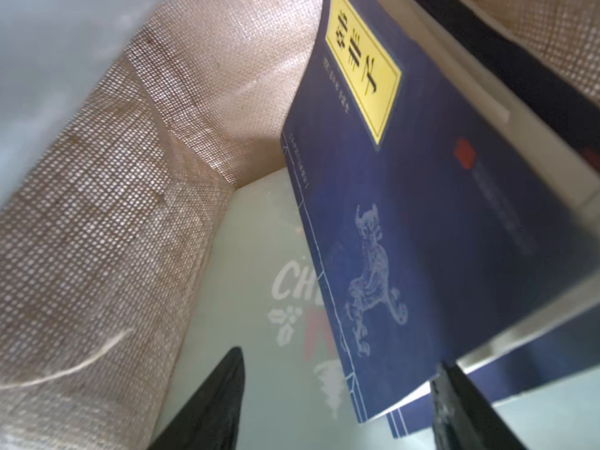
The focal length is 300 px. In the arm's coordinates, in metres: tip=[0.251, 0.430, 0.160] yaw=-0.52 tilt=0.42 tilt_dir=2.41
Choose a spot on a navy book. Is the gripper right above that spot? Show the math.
Navy book: pixel (417, 204)
Where the gripper would land: (371, 293)
Offset right in the image: about 0.016 m
Offset up in the image: about 0.041 m
Image right, in the arm's axes = (cos(yaw), sin(yaw)) = (cos(-0.52), sin(-0.52)) = (0.868, -0.497)
Image up, in the arm's axes = (-sin(yaw), cos(yaw)) = (0.497, 0.868)
Move = offset right * image right + offset up * image up = 0.016 * (0.868, -0.497) + 0.041 * (0.497, 0.868) = (0.034, 0.028) m
Target = tip + move = (0.251, 0.430) + (0.034, 0.028) = (0.285, 0.458) m
Distance to move = sqrt(0.034^2 + 0.028^2) = 0.044 m
Lined up (within 0.02 m)? 0.044 >= 0.02, so no
